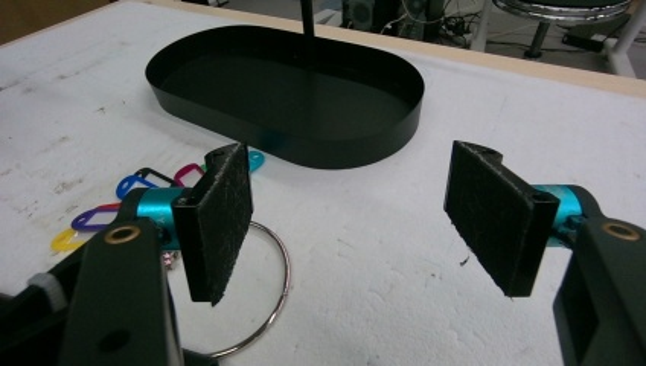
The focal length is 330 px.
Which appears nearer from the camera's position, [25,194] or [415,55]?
[25,194]

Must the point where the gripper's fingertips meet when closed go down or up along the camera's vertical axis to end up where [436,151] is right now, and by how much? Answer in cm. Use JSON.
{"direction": "up", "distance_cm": 3.1}

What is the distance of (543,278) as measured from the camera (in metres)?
0.188

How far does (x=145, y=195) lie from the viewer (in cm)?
8.5

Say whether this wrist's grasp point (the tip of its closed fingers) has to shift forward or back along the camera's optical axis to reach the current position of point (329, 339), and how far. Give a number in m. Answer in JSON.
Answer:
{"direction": "forward", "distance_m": 0.061}

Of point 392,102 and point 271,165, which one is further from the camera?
point 392,102

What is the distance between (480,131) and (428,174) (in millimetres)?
72

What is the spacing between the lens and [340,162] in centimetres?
25.4

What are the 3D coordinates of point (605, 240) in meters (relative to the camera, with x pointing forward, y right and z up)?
(0.061, 0.053, -0.011)

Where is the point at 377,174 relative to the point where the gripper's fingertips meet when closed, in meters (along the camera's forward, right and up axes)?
(0.142, 0.033, 0.013)

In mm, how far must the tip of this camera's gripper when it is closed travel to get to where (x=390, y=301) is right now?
99

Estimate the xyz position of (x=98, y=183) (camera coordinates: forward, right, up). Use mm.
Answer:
(270, -184, -1)

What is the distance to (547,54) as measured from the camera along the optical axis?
1.599m

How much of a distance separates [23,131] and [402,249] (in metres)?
0.384

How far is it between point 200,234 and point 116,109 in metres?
0.347

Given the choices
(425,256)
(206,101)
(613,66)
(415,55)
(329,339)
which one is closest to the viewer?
(329,339)

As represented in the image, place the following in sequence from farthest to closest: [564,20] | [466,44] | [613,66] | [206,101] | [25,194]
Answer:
[466,44]
[613,66]
[564,20]
[206,101]
[25,194]

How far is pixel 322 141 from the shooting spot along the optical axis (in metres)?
0.241

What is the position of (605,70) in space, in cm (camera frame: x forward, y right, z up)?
(145.2, 124.8, 49.2)

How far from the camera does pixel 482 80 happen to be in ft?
1.103

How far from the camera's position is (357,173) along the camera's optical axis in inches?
10.13

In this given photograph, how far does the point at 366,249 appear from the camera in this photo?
0.688ft

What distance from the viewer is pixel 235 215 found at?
0.291 ft

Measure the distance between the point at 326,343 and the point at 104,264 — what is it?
0.454ft

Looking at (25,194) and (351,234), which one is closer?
(351,234)

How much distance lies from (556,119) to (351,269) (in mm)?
230
